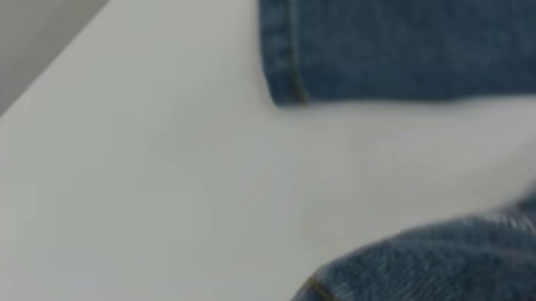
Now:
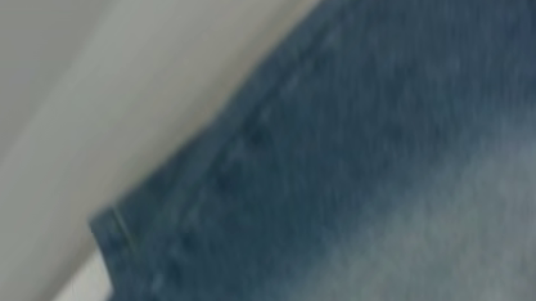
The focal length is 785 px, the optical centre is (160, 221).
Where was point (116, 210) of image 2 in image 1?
out of view
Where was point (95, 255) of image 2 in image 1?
out of view
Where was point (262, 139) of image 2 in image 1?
out of view
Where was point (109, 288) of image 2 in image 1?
out of view
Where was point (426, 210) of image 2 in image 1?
out of view
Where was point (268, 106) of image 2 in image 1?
out of view
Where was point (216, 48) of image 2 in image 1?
out of view
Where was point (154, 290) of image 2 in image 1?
out of view
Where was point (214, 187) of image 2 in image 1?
out of view
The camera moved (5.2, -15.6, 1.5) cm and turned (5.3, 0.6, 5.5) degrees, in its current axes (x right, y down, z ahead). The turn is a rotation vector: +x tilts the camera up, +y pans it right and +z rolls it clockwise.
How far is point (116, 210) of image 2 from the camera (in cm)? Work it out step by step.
In image 1: out of view, so can't triangulate
Depth ≈ 36.7 cm
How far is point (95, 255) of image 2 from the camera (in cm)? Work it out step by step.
In image 1: out of view, so can't triangulate
Depth ≈ 37.8 cm
